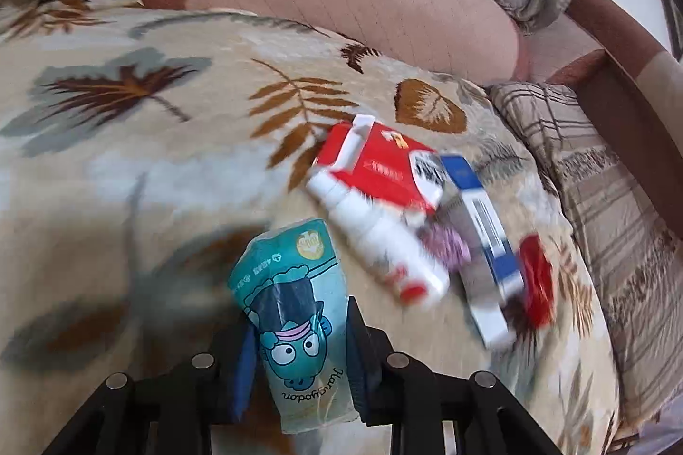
Q: How wide do my fingers need to spread to hold the glossy teal plastic pouch? Answer in cm. Roughly is fine. Leave out the unit.
A: 3
Q: I'm trying to tell which is farther from the camera, the plush leaf-print blanket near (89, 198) or the red carton.
A: red carton
Q: So how far is the glossy teal plastic pouch near (298, 317) from the blue-white box near (484, 241)? Answer in cm. Roughly is fine. Leave out the unit.
A: 14
Q: What's the depth of the white bottle in this frame? Answer in cm. Roughly is fine. Leave out the unit.
A: 15
Q: The blue-white box or the glossy teal plastic pouch, farther from camera?
A: blue-white box
